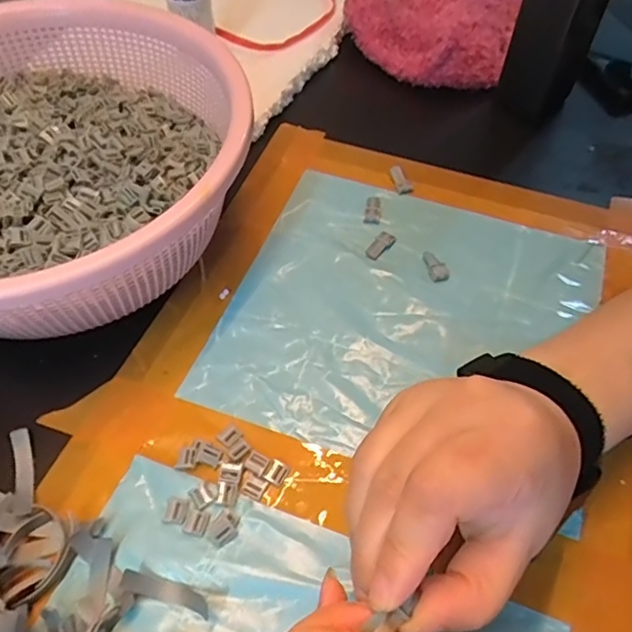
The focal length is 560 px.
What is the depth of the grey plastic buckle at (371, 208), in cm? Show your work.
Edge pixels: (374, 196), (371, 223)
Real size ~ 2.1 cm
Size in the image = sqrt((374 - 371)**2 + (223 - 196)**2) = 27 px
Distance = focal length * real size / size in the image = 560 * 2.1 / 27 = 43.6 cm
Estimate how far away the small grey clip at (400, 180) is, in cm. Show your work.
Edge pixels: (395, 165), (406, 194)
Real size ~ 2.5 cm
Size in the image = sqrt((406 - 395)**2 + (194 - 165)**2) = 31 px
Distance = focal length * real size / size in the image = 560 * 2.5 / 31 = 45.2 cm
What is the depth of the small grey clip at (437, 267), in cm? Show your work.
Edge pixels: (427, 251), (440, 282)
Real size ~ 2.4 cm
Size in the image = sqrt((440 - 427)**2 + (282 - 251)**2) = 34 px
Distance = focal length * real size / size in the image = 560 * 2.4 / 34 = 39.5 cm
